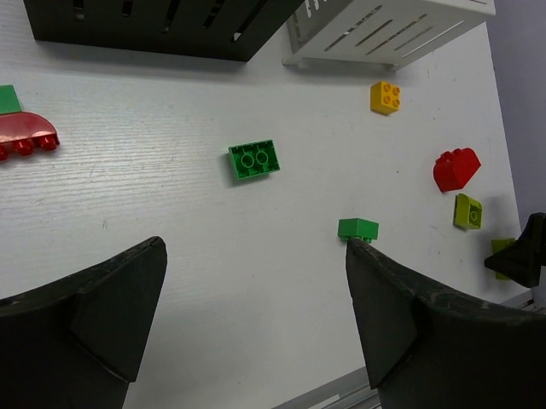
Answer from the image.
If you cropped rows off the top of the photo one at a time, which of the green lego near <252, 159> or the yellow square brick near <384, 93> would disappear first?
the yellow square brick

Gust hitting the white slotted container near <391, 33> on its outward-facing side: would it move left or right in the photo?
left

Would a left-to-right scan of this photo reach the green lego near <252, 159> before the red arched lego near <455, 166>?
yes

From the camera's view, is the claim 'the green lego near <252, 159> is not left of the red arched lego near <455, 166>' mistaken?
yes

